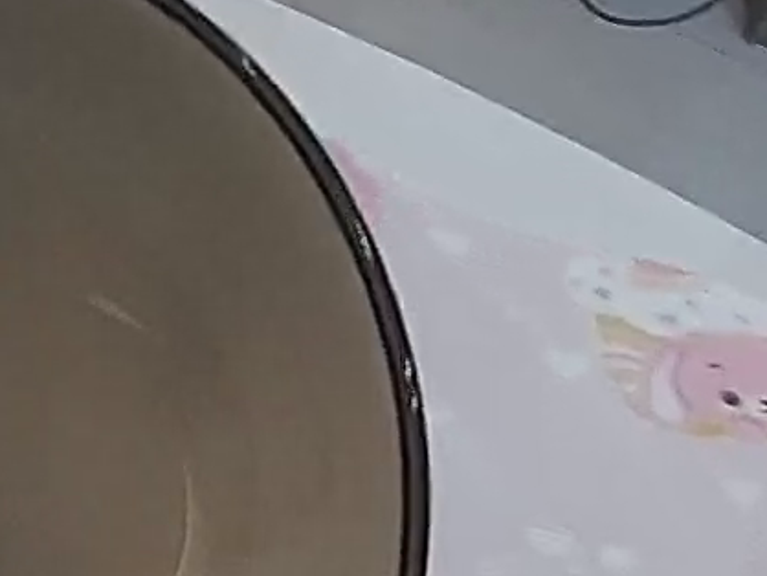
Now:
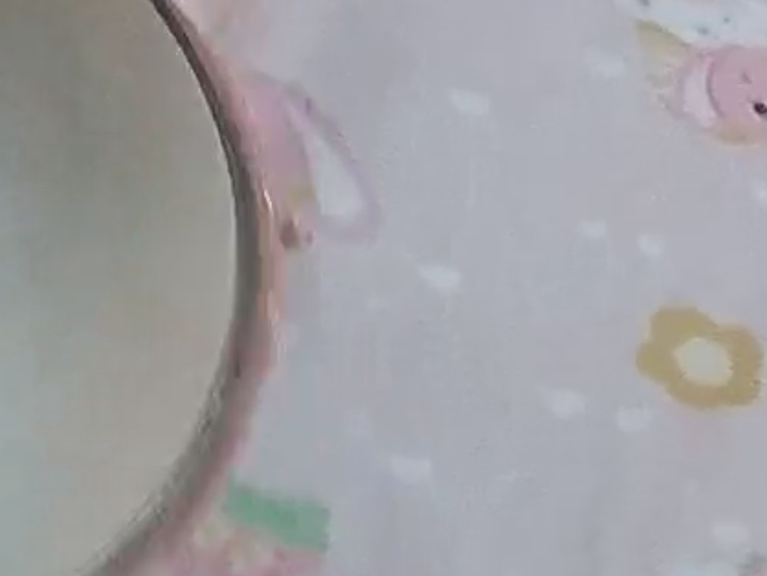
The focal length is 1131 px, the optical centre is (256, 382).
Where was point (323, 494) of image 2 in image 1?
out of view
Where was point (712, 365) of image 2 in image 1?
out of view
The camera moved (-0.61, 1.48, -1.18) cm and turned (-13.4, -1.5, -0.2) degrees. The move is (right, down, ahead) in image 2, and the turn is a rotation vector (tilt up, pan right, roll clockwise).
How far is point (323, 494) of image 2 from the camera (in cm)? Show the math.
In image 1: out of view, so can't triangulate
Depth: about 23.5 cm
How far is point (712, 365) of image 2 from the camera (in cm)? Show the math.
In image 1: out of view, so can't triangulate
Depth: about 25.5 cm
